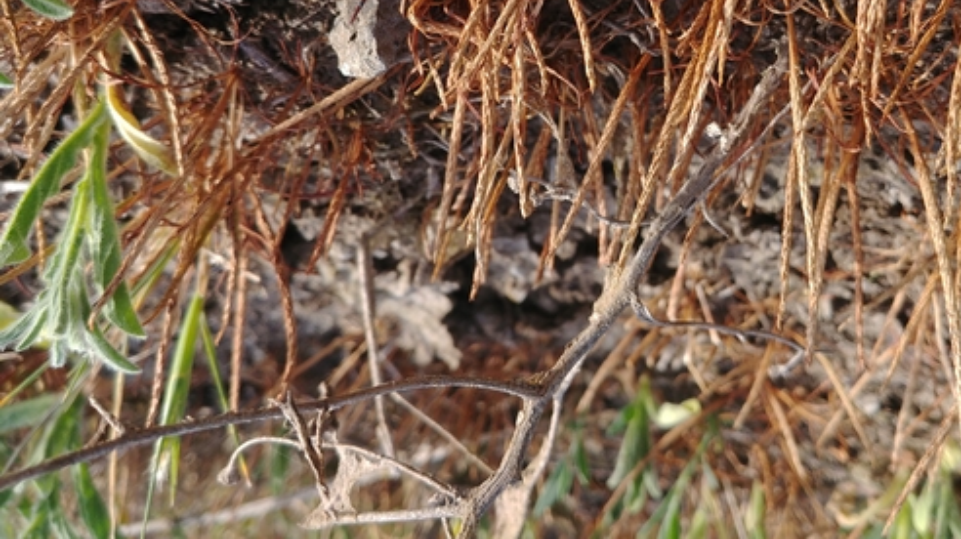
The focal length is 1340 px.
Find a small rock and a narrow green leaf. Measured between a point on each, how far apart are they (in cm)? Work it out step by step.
Small rock: pixel (370, 28), depth: about 17.8 cm
Narrow green leaf: pixel (108, 239), depth: about 17.9 cm
Gap in the image plane: about 4.5 cm
Depth gap = 17.9 - 17.8 = 0.1 cm
Distance = sqrt(gap in the image plane^2 + depth gap^2) = sqrt(4.5^2 + 0.1^2) = 4.5 cm
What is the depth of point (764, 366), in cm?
23.3
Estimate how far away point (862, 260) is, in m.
0.22
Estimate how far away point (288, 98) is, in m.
0.20
